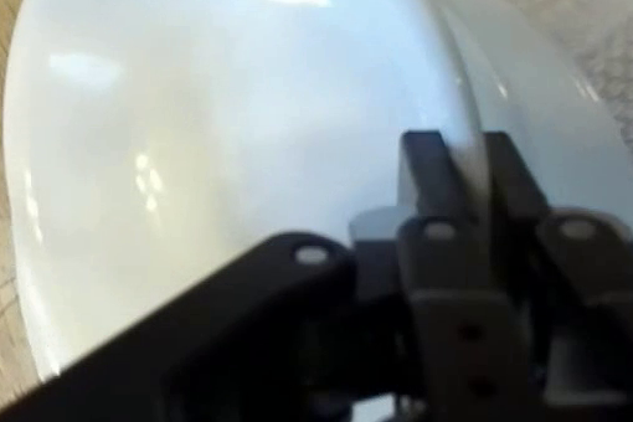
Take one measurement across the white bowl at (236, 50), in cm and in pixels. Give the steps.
Physical size ≈ 13.2 cm
Opposite edges: (4, 136), (524, 19)
Apparent size = √((524 − 4)² + (136 − 19)²) = 533 px
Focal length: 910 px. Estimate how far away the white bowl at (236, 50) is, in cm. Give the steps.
Distance = focal length × physical size / apparent size = 910 × 13.2 / 533 = 22.5 cm
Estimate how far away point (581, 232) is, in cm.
12.7
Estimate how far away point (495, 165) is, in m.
0.153
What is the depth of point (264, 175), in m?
0.215
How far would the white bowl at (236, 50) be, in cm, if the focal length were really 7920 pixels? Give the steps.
Distance = focal length × physical size / apparent size = 7920 × 13.2 / 533 = 196.1 cm
